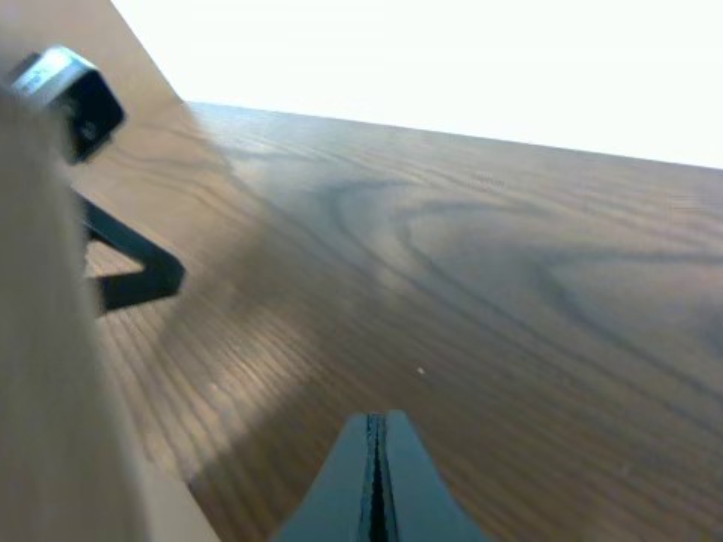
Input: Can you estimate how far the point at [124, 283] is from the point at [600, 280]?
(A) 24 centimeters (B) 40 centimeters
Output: (A)
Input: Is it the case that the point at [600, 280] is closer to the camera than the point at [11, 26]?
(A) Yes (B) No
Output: (A)
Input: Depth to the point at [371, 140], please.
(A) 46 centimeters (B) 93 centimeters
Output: (A)
